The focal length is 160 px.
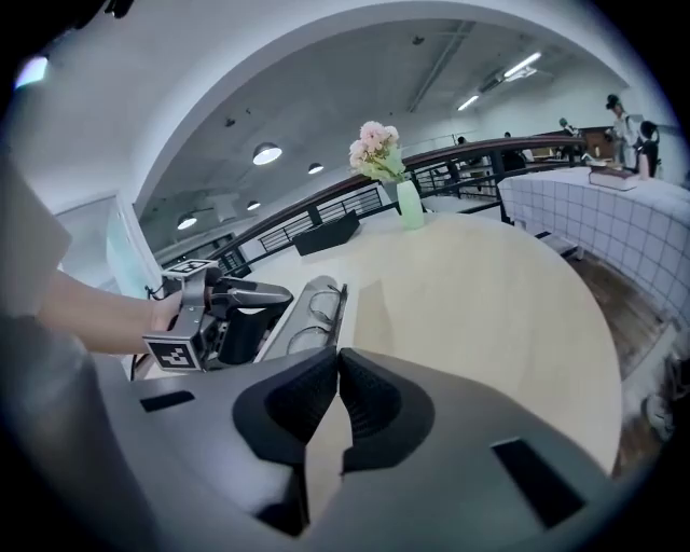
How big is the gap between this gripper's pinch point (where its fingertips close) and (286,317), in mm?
105

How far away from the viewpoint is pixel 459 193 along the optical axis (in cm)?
296.9

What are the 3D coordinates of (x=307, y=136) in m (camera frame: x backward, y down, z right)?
(-3.472, -3.502, -0.902)

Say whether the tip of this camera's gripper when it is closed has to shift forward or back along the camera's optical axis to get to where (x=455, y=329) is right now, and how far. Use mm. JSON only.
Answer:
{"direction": "forward", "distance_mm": 20}

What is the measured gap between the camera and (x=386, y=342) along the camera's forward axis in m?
0.15

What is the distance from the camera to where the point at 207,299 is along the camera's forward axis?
168 mm

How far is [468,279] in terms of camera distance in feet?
0.56

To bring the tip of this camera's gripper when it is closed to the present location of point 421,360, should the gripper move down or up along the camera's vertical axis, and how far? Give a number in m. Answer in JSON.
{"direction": "down", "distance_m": 0.021}

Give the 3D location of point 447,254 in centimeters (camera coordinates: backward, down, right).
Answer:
(-23.5, -2.6, 17.0)

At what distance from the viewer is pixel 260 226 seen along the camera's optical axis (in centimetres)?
102.4

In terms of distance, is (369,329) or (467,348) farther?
(369,329)

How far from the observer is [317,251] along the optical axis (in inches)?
22.24

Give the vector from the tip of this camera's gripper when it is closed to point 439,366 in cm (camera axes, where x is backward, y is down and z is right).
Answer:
(0.1, 2.1, 8.3)

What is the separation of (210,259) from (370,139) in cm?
153.2

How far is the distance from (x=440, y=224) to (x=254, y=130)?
402.2 cm

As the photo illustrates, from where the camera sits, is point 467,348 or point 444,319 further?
point 444,319

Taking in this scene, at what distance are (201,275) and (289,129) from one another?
4416mm

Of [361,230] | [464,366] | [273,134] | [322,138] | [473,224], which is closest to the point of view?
[464,366]

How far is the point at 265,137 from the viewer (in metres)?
2.83

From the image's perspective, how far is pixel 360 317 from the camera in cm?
19.6

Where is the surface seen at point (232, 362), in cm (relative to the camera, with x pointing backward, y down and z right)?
(-15.5, 10.9, -13.0)

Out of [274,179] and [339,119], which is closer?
[339,119]

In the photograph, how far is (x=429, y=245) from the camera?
11.38 inches

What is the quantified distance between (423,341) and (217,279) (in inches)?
10.10

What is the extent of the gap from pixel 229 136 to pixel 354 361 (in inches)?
159.54

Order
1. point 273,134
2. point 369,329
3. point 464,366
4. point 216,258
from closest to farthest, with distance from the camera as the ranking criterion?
point 464,366, point 369,329, point 216,258, point 273,134

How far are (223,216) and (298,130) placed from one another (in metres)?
3.14
